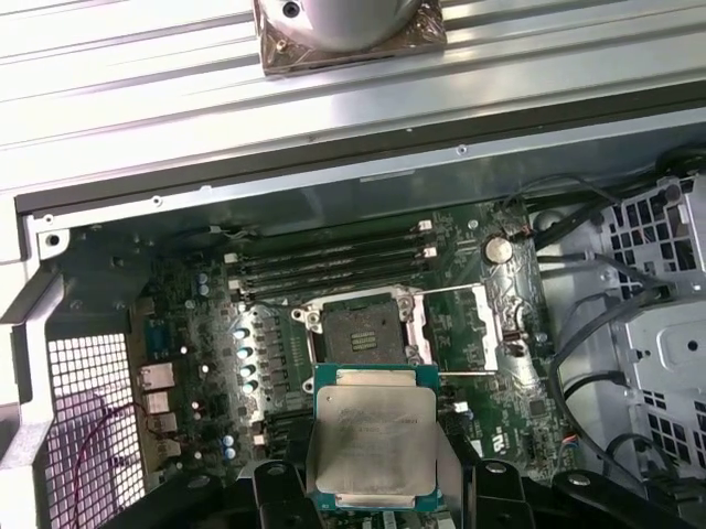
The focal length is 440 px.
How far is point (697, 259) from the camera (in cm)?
26.1
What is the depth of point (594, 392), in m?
0.342
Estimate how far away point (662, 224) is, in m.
0.285
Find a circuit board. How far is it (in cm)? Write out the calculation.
Location: (439, 285)
Opposite edges: (174, 378), (549, 338)
Size in pixels = sqrt((549 - 174)**2 + (378 - 338)**2) = 377 px
Physical size ~ 28.3 cm
Distance from the camera = focal length * physical size / size in pixels = 440 * 28.3 / 377 = 33.0 cm
